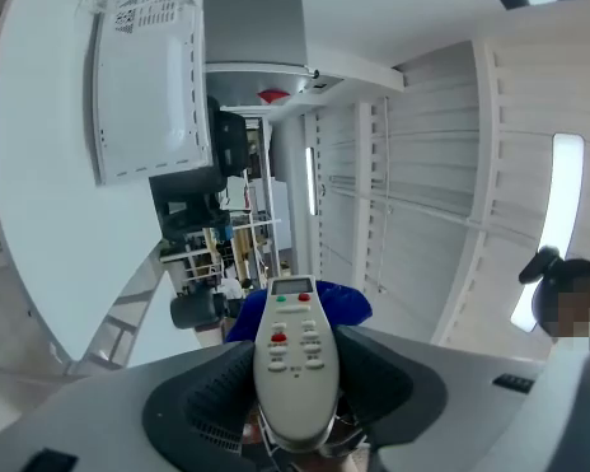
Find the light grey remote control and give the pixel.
(294, 354)
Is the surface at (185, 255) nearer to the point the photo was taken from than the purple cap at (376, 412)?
I don't see any purple cap in this image.
